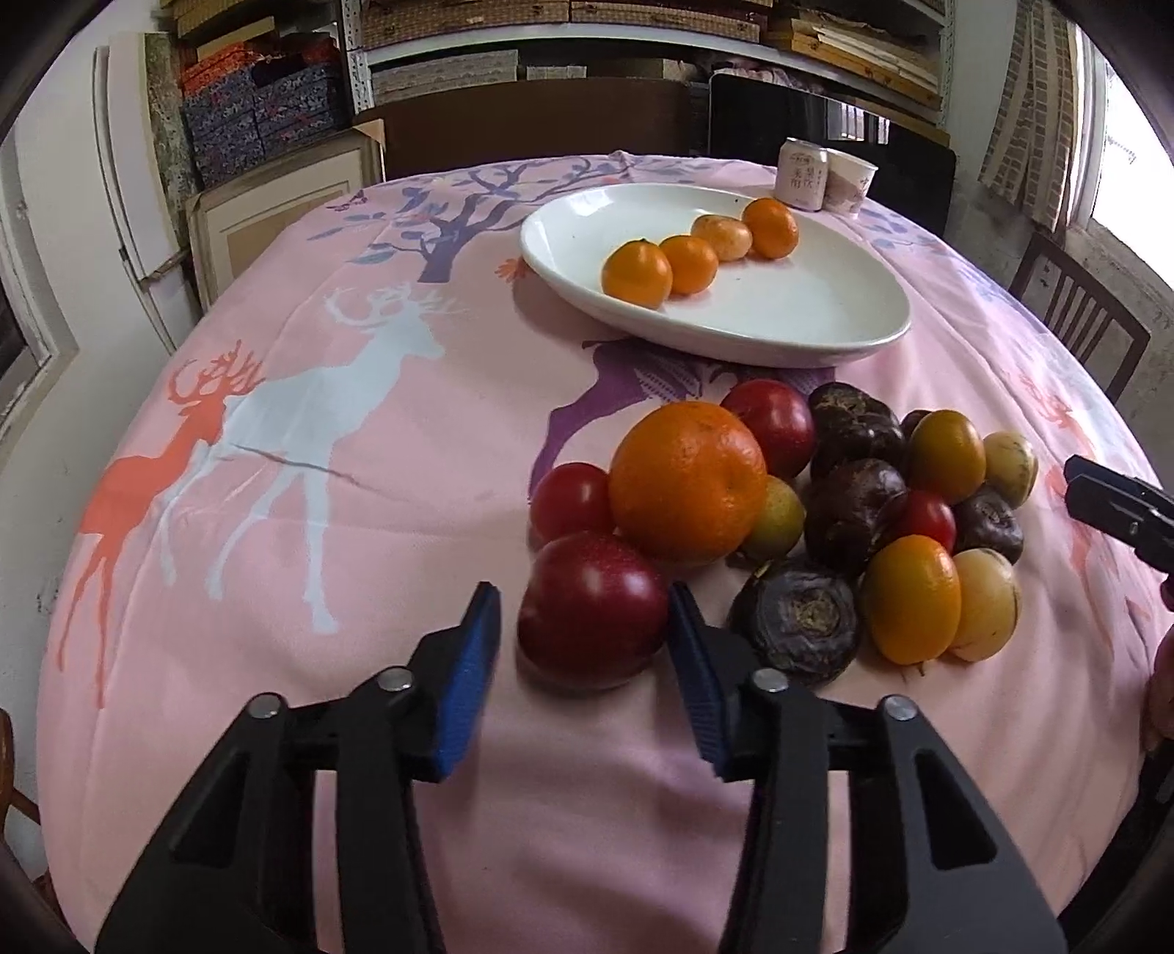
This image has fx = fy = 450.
To get the white oval plate located at (808, 309) to the pink deer-print cloth located at (353, 470), which way does it have to go in the frame: down or up? down
To get to the red plum in this view, which way must the pink deer-print cloth located at (353, 470) slide, left or right? right
Determine if the pink deer-print cloth located at (353, 470) sits right or left of the white oval plate located at (808, 309) in the picture. left
